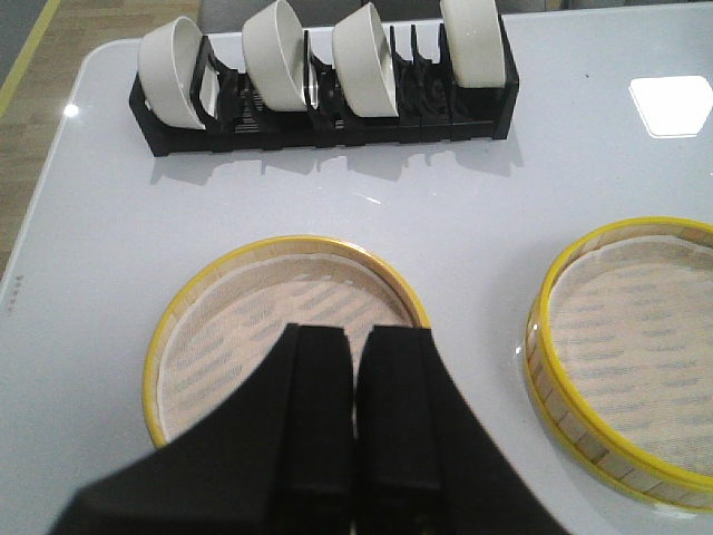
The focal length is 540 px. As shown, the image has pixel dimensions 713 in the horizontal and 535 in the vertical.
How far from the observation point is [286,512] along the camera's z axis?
7.1cm

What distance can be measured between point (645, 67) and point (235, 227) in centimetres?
53.0

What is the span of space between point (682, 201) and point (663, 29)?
0.960ft

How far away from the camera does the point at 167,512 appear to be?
0.060 metres

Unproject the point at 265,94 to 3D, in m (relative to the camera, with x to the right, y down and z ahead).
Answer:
(-0.097, -0.157, 0.579)

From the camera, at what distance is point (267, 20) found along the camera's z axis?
1.836 feet

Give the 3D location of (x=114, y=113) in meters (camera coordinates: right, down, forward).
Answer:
(-0.296, -0.158, 0.671)

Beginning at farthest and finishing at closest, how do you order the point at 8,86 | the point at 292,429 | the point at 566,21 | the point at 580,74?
the point at 8,86 → the point at 566,21 → the point at 580,74 → the point at 292,429

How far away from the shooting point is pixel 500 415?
44.2cm

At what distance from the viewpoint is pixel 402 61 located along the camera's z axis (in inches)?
25.80

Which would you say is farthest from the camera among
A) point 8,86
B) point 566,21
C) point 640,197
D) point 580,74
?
point 8,86

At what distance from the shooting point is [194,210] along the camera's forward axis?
58.3cm

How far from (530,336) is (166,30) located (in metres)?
0.461

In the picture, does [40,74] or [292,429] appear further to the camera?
[40,74]

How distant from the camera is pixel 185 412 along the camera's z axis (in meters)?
0.459

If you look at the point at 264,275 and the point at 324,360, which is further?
the point at 264,275

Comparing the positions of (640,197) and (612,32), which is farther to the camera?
(612,32)

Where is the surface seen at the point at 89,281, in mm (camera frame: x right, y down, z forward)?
(-261, 38, 538)

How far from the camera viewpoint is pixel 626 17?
0.732m

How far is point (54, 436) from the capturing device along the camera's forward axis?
1.486ft

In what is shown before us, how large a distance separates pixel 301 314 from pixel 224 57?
15.69 inches

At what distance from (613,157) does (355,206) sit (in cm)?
28.3

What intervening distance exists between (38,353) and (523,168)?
0.509 m
